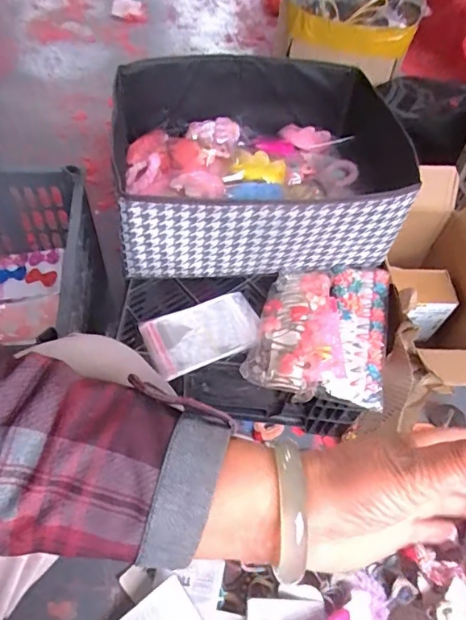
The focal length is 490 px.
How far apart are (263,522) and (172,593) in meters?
0.497

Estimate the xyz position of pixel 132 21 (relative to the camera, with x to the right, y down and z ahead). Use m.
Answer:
(-0.314, -0.903, 1.525)

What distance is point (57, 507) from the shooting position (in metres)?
0.246

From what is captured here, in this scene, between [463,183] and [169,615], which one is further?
[463,183]

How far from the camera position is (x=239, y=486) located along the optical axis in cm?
25.2

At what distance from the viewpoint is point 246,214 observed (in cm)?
62.1

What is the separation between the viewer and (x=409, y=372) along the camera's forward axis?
0.710 m

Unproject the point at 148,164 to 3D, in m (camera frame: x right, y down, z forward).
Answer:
(-0.132, -0.229, 0.767)

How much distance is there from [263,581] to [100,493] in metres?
0.536

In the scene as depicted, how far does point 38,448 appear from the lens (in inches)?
10.03

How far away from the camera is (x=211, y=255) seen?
2.296 ft

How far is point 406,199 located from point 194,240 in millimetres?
289

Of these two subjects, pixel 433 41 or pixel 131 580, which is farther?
pixel 433 41

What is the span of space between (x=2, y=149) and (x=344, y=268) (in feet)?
3.204

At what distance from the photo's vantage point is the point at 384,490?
243mm

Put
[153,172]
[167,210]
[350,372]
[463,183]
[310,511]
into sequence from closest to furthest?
[310,511], [167,210], [350,372], [153,172], [463,183]

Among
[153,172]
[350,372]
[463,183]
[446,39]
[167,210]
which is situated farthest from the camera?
[446,39]

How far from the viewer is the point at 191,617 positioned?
0.642 m

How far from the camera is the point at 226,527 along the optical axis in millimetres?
254

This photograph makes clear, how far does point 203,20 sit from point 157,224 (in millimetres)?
1247

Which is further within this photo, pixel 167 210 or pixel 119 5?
pixel 119 5

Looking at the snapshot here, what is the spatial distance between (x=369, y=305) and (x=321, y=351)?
0.396ft

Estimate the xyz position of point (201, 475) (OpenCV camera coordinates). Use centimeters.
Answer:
(-1.6, 8.4, 24.8)
